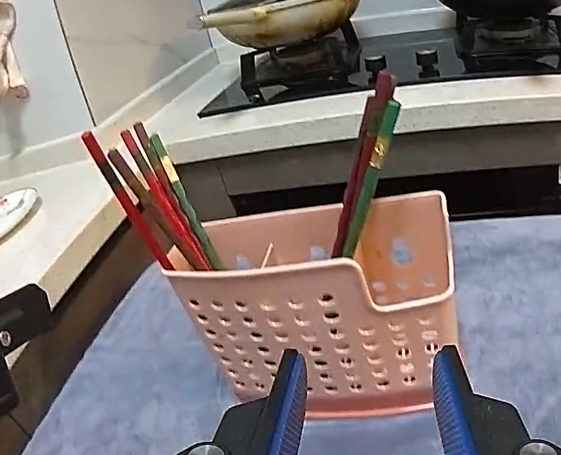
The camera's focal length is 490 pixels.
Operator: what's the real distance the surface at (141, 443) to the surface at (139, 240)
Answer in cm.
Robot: It comes to 41.2 centimetres.
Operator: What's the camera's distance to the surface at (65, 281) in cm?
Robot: Maybe 58.1 centimetres.
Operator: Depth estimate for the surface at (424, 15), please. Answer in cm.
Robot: Its depth is about 110.6 centimetres.
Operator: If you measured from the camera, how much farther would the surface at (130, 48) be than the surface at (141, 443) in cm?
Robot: 57.7 centimetres behind.
